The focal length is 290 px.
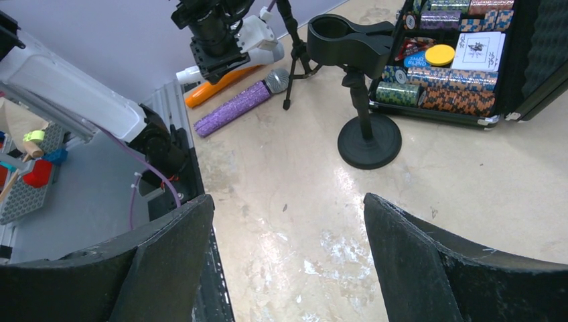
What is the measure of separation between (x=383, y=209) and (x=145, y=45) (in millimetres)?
765

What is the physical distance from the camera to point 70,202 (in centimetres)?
70.0

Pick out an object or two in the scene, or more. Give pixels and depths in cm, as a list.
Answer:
- empty clip (335, 30): 33.9 cm

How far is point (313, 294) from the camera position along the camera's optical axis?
0.433m

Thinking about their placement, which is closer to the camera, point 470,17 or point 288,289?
point 288,289

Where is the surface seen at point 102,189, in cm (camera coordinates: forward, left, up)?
(68.4, 44.4, -5.8)

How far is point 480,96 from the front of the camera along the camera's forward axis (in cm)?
44.3

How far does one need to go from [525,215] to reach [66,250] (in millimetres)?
853

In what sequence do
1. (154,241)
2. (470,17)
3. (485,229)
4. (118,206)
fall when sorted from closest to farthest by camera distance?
(154,241)
(485,229)
(470,17)
(118,206)

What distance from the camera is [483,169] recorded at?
0.437 m

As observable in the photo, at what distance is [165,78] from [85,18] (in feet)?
0.708

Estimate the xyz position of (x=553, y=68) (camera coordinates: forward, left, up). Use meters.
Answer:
(0.368, -0.338, 0.124)

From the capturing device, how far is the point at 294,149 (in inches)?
22.37

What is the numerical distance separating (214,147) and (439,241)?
596 millimetres

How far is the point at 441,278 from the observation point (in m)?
0.076

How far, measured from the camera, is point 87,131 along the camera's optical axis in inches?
30.92

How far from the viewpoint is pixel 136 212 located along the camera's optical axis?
61.5 centimetres

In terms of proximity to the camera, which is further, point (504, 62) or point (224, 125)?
point (224, 125)
